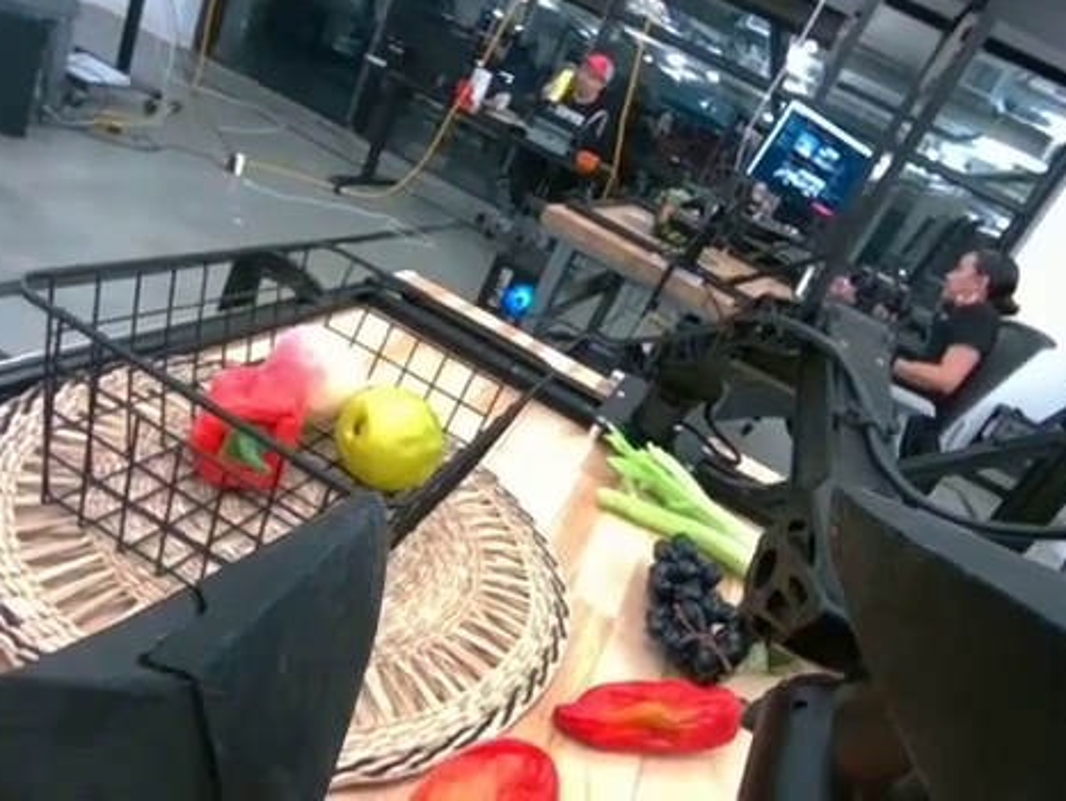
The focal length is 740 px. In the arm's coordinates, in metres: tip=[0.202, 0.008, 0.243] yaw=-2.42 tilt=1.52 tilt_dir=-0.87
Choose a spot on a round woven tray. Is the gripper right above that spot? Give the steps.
Round woven tray: pixel (474, 609)
Spot straight below the gripper: below the image
Error right in the image ≈ 0.063 m
Error up in the image ≈ 0.293 m
Image right, in the arm's axes = (cos(yaw), sin(yaw)) = (cos(-2.42), sin(-2.42)) = (-0.751, -0.661)
Image up, in the arm's axes = (-sin(yaw), cos(yaw)) = (0.661, -0.751)
Move = error right × image right + error up × image up = 0.063 × (-0.751, -0.661) + 0.293 × (0.661, -0.751) = (0.146, -0.262) m
Goal = tip + move = (0.202, 0.008) + (0.146, -0.262) = (0.348, -0.254) m
Distance to move = √(0.146² + (-0.262)²) = 0.300 m
Lined up (within 0.02 m)? 0.300 ≥ 0.02, so no
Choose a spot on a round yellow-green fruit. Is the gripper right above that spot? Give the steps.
Round yellow-green fruit: pixel (387, 426)
Spot straight below the gripper: below the image
Error right in the image ≈ -0.035 m
Error up in the image ≈ 0.369 m
Image right, in the arm's axes = (cos(yaw), sin(yaw)) = (cos(-2.42), sin(-2.42)) = (-0.751, -0.661)
Image up, in the arm's axes = (-sin(yaw), cos(yaw)) = (0.661, -0.751)
Move = error right × image right + error up × image up = -0.035 × (-0.751, -0.661) + 0.369 × (0.661, -0.751) = (0.270, -0.254) m
Goal = tip + move = (0.202, 0.008) + (0.270, -0.254) = (0.472, -0.246) m
Distance to move = √(0.270² + (-0.254)²) = 0.371 m
Lined up (within 0.02 m)? 0.371 ≥ 0.02, so no
